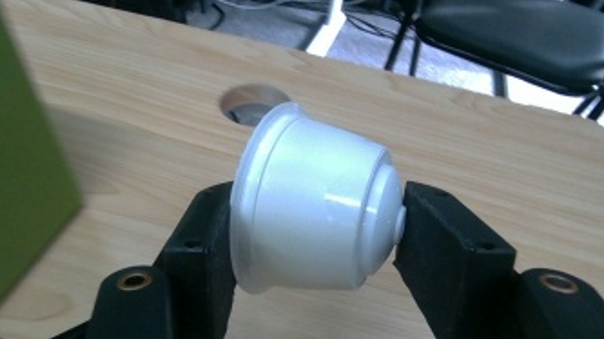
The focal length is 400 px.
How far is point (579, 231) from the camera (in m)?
0.22
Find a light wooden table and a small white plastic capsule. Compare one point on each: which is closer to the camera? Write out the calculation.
Light wooden table: pixel (487, 162), depth ≈ 24.9 cm
Small white plastic capsule: pixel (316, 207), depth ≈ 8.2 cm
Depths: 8.2 < 24.9
Closer: small white plastic capsule
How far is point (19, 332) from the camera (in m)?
0.15
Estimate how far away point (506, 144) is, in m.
0.26
